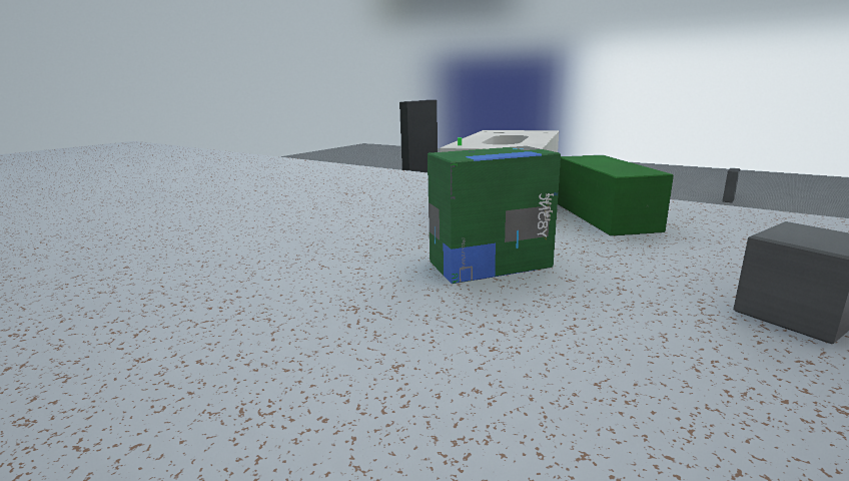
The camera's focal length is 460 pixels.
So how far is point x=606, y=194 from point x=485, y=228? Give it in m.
0.15 m

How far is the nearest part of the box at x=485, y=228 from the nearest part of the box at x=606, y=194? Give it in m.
0.08 m

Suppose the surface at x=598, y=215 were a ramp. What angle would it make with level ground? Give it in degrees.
90 degrees

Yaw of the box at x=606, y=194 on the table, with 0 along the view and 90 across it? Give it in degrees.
7 degrees

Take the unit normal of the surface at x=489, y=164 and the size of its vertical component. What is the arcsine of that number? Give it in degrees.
2 degrees

